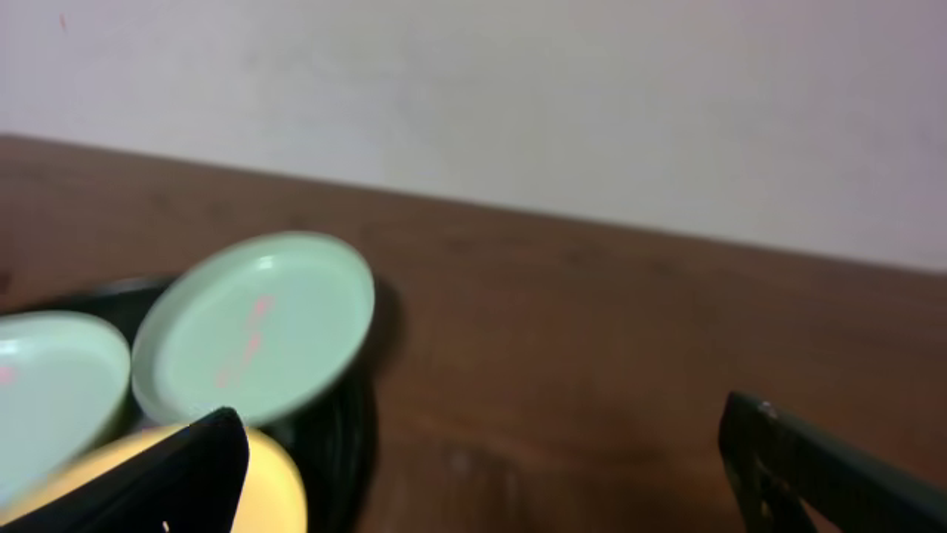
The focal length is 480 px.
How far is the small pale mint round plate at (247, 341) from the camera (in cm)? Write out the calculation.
Physical size ≈ 17.4 cm
Edge pixels: (141, 329), (367, 329)
Apparent size = 367 - 141 = 226 px
Distance = focal length * physical size / apparent size = 480 * 17.4 / 226 = 37.0 cm
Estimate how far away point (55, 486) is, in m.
0.27
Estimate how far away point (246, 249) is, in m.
0.42
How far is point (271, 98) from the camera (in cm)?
61.5
